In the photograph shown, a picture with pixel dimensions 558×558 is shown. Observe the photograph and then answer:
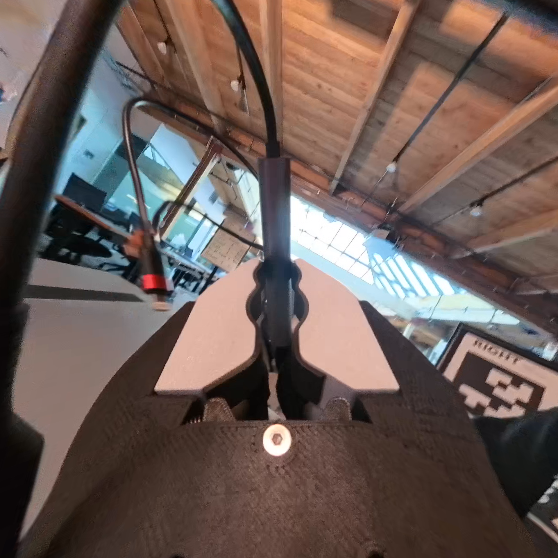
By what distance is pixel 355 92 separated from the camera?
2719mm

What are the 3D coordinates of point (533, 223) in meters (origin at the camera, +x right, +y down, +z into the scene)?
(3.124, -0.683, 2.872)

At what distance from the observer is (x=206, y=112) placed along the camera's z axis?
4.55 meters

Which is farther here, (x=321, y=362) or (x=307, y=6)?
(x=307, y=6)

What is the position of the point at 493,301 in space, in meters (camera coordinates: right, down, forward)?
(3.724, 0.396, 4.062)

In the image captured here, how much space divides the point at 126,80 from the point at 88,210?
11.985 ft

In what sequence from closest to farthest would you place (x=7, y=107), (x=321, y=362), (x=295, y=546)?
(x=295, y=546)
(x=321, y=362)
(x=7, y=107)

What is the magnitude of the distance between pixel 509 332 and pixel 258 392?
6.67 m

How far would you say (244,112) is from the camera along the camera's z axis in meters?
4.07

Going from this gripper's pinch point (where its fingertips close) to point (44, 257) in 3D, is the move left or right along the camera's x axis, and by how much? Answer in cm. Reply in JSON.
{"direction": "left", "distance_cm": 198.0}

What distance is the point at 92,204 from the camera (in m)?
2.63

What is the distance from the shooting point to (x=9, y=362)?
0.152 ft

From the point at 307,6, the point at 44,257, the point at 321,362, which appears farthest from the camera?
the point at 307,6

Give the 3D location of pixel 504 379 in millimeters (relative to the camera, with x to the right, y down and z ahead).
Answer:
(540, 239, 560)

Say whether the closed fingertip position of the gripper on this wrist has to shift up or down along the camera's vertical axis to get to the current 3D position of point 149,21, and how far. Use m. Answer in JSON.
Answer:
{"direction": "up", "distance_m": 3.676}

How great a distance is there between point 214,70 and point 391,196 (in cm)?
341.1

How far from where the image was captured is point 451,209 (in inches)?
138.17

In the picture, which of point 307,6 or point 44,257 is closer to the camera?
point 44,257

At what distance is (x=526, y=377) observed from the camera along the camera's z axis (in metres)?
0.55

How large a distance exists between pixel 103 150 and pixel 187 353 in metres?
6.25

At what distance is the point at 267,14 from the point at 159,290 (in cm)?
327.0

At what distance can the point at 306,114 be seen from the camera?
11.145 ft

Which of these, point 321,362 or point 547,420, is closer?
point 321,362

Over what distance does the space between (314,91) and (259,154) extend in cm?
186.3

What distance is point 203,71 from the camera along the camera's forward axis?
11.119ft

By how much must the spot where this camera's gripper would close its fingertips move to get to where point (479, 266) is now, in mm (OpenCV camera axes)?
(3542, -219, 4000)

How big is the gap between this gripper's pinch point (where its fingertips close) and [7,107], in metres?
0.39
